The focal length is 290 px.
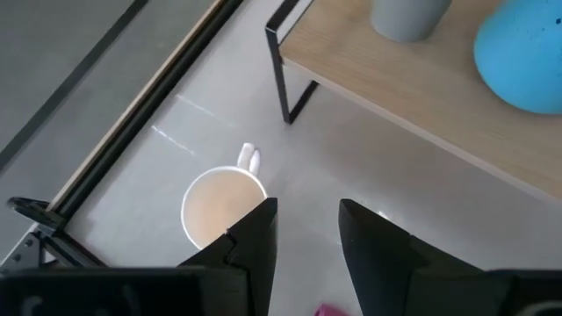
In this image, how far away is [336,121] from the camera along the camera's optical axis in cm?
38.8

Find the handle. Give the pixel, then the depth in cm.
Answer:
(250, 158), 30.2 cm

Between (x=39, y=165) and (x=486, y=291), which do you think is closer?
(x=486, y=291)

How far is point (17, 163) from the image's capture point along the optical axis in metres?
1.365

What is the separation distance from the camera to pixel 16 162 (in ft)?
4.485

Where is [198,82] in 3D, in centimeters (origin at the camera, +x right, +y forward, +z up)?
(-12.6, 42.3, 11.8)

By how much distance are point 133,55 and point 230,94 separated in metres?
1.372

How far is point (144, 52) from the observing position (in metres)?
1.487

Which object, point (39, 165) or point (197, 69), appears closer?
point (197, 69)

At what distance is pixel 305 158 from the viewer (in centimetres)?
37.7

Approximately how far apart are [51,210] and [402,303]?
454 mm

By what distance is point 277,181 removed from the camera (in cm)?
37.1

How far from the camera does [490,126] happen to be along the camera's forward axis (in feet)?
0.723

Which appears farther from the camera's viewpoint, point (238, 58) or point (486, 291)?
point (238, 58)

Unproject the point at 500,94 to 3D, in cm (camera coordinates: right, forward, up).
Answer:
(16.0, 20.7, 4.9)

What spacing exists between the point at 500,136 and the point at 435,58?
82mm

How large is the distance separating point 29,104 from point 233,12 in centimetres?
158.7

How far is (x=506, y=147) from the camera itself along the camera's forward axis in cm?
21.5
